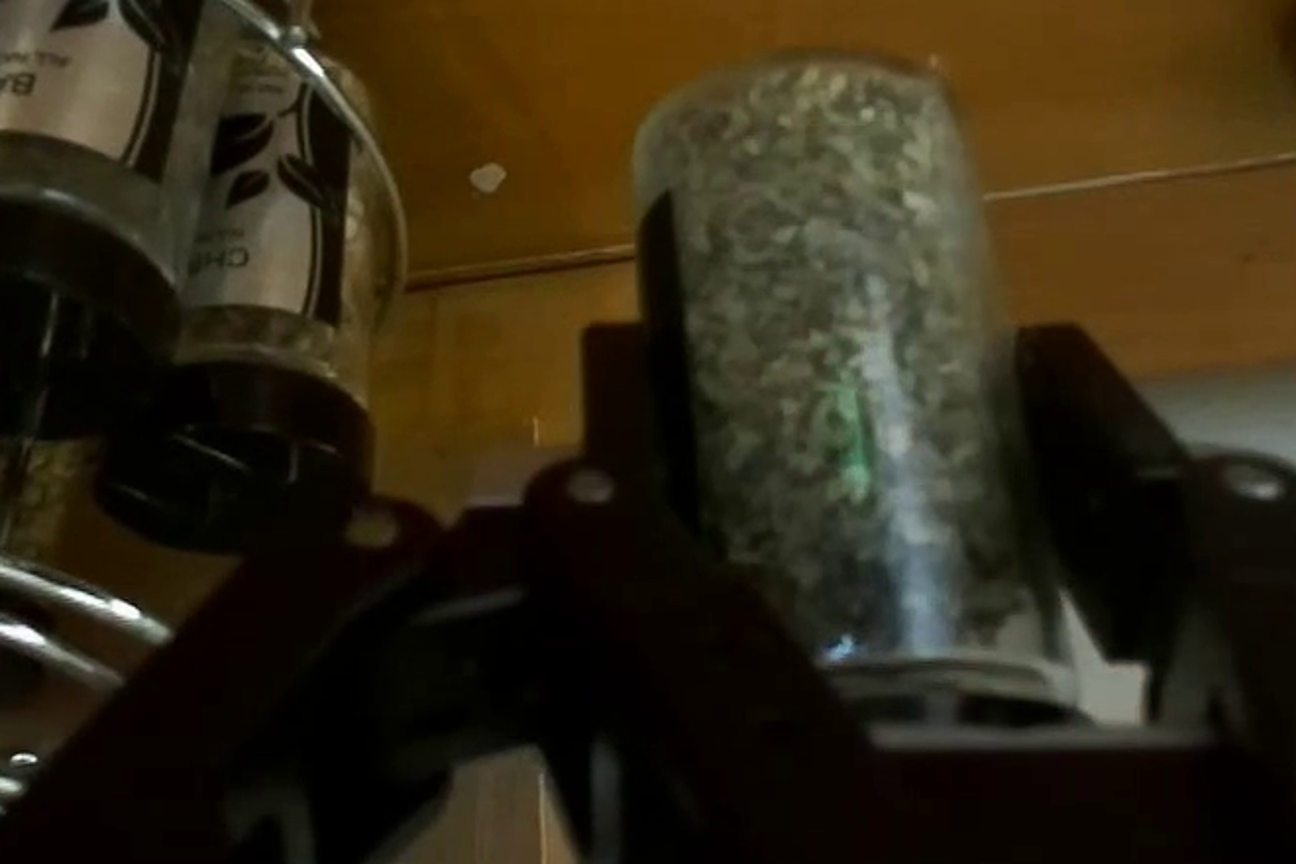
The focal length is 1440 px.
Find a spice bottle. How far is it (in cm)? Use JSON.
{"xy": [819, 299], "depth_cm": 15.9}
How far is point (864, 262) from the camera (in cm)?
16.1
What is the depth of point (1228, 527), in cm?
11.7
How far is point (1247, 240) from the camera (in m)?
0.357
